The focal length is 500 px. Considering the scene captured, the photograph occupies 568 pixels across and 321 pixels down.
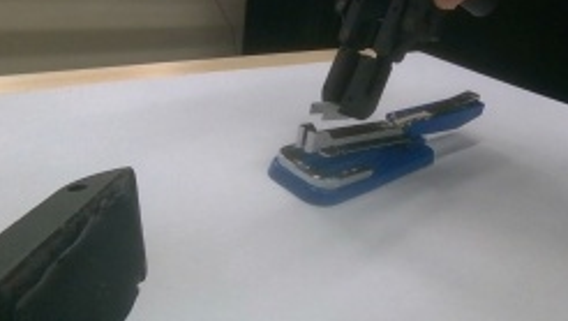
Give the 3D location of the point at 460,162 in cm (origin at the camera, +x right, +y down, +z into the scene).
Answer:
(14.4, 0.2, 39.8)

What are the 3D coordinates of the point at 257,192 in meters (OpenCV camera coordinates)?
(-0.016, 0.020, 0.316)

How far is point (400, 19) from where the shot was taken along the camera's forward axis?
29.3 centimetres

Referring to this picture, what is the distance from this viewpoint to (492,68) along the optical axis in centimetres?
100.2

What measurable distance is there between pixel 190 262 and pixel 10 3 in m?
1.39

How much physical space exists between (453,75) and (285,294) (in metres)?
0.49

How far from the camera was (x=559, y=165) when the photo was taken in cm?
42.5

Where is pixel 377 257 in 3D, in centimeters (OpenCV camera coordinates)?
(5.2, 5.3, 27.1)

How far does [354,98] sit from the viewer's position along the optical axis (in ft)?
1.02

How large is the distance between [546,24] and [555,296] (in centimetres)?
80.9

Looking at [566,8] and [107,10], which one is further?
[107,10]

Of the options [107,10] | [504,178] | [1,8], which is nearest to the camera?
[504,178]

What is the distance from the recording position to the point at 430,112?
39.8 cm

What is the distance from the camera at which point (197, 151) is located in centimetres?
35.6

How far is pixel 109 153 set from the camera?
334 millimetres

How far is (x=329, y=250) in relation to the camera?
0.27m

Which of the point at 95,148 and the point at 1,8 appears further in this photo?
the point at 1,8

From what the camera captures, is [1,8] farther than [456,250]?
Yes

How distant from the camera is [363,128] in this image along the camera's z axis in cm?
35.6

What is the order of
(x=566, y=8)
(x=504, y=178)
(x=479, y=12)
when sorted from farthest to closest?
(x=566, y=8) > (x=504, y=178) > (x=479, y=12)

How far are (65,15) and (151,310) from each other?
57.00 inches

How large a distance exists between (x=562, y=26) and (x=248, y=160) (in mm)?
803

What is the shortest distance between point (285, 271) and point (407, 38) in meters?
0.16
